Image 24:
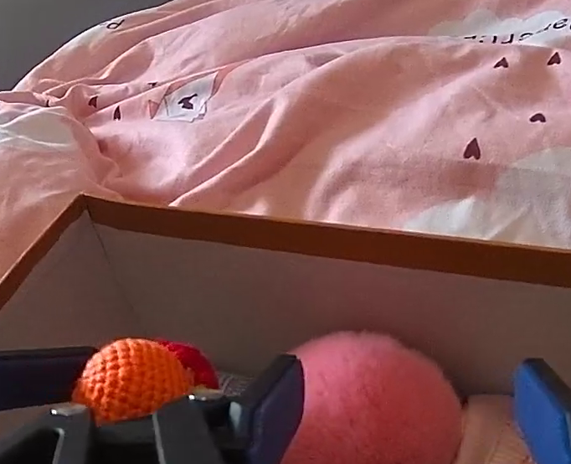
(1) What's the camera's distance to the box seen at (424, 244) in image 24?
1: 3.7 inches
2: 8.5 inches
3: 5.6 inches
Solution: 2
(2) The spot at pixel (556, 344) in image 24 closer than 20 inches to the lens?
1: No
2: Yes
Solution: 2
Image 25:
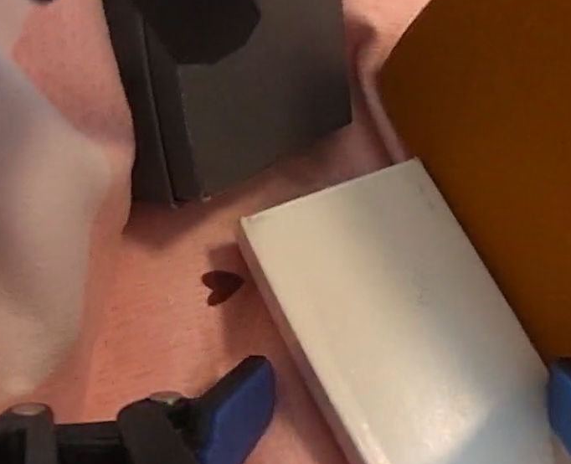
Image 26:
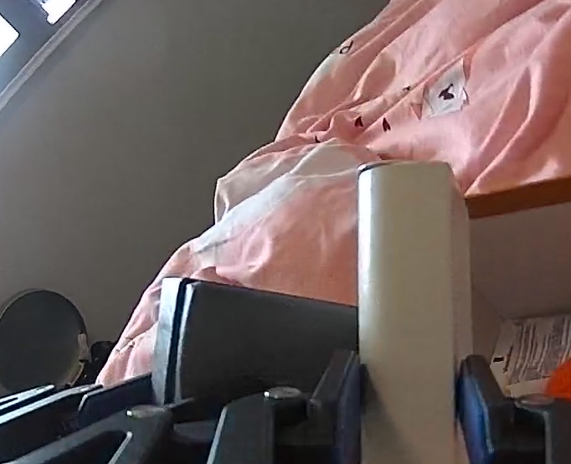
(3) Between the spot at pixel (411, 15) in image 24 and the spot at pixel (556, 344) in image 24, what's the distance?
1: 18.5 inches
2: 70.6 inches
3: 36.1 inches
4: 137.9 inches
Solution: 1
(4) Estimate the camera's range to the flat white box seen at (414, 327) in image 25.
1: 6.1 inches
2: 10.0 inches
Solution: 1
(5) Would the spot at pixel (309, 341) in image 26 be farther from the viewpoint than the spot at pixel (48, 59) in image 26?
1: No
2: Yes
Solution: 1
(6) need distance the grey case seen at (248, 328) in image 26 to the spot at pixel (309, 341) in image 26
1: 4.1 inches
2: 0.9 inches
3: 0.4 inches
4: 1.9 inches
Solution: 2
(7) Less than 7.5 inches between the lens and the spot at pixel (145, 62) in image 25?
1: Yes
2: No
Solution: 1
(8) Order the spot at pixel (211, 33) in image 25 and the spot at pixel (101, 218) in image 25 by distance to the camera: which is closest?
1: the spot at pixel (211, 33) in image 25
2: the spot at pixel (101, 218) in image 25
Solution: 1
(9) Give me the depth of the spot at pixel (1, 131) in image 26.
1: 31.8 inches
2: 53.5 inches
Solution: 2
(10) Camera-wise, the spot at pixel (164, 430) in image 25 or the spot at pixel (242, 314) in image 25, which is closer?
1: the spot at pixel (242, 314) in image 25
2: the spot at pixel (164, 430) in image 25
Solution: 2
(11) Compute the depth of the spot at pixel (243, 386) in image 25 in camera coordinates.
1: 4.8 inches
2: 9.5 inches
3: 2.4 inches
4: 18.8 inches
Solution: 1
